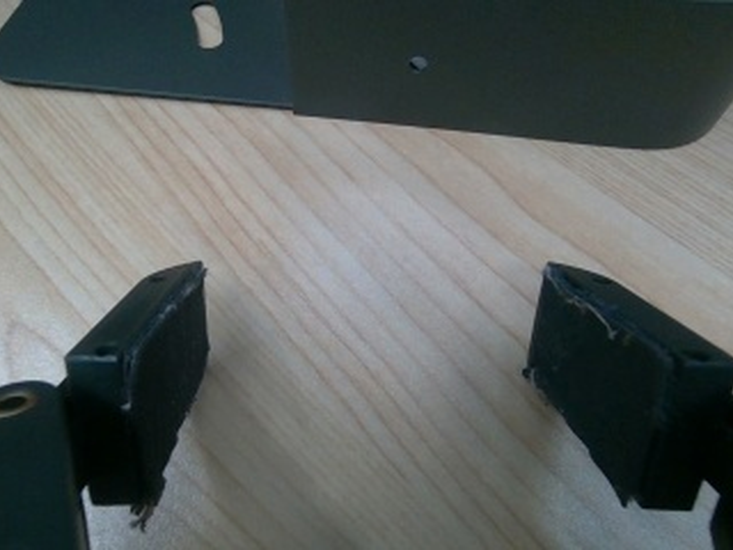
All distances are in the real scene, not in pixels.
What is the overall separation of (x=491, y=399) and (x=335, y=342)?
0.03 meters

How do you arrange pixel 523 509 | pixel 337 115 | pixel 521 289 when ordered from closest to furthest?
1. pixel 523 509
2. pixel 521 289
3. pixel 337 115

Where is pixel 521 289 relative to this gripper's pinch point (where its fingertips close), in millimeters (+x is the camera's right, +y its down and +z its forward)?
(37, -3, 4)

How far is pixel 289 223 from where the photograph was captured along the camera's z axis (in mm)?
122

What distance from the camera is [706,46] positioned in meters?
0.12

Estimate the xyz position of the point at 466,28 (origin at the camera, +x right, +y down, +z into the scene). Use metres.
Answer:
(0.022, -0.055, 0.113)

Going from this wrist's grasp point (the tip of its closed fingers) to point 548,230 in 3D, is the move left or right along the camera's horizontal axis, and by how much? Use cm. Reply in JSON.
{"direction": "right", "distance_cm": 4.6}

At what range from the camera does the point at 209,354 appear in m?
0.10

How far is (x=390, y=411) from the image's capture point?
0.332 ft

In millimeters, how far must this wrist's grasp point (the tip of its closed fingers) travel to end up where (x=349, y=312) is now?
3

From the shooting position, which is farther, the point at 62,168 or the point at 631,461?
the point at 62,168

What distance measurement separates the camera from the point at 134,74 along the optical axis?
143mm

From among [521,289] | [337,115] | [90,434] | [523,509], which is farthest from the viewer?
[337,115]

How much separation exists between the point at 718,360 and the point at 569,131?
0.301ft

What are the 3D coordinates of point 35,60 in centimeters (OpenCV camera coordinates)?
(-10.2, -6.6, 14.4)

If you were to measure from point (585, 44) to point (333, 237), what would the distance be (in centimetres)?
7.1

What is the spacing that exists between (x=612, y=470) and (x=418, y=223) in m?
0.07

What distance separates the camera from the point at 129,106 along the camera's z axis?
139 mm

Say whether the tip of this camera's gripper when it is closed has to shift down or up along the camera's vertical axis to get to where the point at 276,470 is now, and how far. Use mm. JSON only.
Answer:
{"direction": "down", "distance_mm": 31}

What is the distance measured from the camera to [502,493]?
95 mm

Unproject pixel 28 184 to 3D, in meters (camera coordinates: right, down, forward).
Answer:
(-0.089, -0.024, 0.123)

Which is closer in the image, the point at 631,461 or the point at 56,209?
the point at 631,461

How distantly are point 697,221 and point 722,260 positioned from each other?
0.037ft

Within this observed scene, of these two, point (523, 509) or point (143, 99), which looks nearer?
point (523, 509)

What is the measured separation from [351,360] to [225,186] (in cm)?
5.7

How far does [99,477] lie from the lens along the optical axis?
2.33 inches

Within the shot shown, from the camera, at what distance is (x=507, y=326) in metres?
0.11
